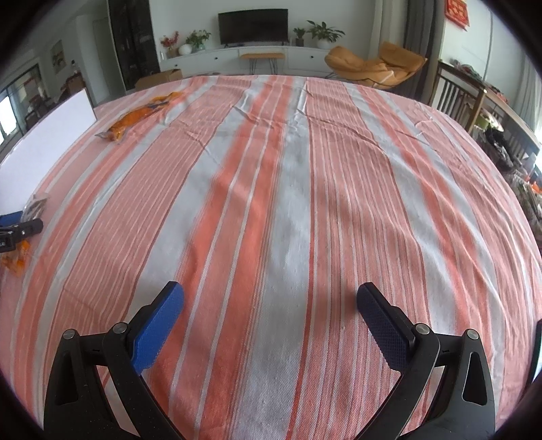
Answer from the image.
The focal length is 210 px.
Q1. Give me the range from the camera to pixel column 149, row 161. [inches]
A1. 7.7 in.

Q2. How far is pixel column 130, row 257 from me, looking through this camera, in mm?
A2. 127 mm.

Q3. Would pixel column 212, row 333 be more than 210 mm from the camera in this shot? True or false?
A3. False.

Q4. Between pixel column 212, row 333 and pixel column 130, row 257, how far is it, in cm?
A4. 8.2 cm.

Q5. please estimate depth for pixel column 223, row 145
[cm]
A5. 20.3 cm.

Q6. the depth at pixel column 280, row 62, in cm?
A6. 193.8 cm.

